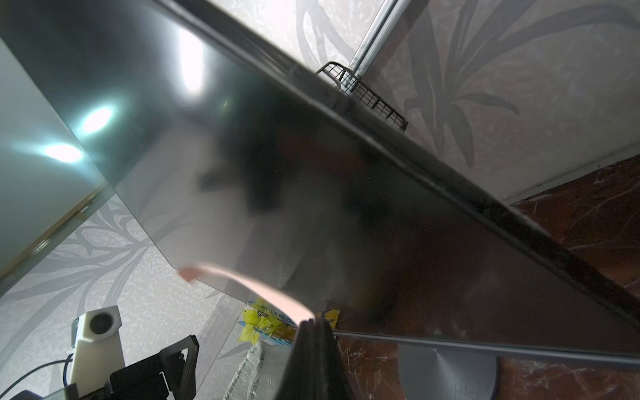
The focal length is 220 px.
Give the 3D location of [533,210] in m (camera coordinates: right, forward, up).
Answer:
(0.383, 0.389, -0.015)

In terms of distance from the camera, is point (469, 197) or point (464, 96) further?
point (464, 96)

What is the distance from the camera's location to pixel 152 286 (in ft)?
2.58

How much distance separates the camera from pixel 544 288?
0.10 meters

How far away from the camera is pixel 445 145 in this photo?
0.45 metres

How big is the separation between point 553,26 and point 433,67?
0.445ft

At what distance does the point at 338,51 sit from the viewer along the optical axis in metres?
0.40

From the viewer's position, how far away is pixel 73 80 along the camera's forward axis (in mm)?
112

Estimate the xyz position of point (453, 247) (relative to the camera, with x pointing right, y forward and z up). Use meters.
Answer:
(0.064, 0.102, -0.019)

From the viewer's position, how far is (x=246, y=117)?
0.09 metres

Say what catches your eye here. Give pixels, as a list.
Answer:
- note [251, 284]

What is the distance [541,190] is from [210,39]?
1.809ft

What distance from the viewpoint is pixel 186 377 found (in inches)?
9.88

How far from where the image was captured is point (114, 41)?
8.4 centimetres

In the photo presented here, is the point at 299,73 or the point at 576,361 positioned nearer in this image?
the point at 299,73

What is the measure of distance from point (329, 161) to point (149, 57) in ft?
0.25

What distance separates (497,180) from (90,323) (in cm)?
67.7

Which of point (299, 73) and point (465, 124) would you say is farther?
point (465, 124)
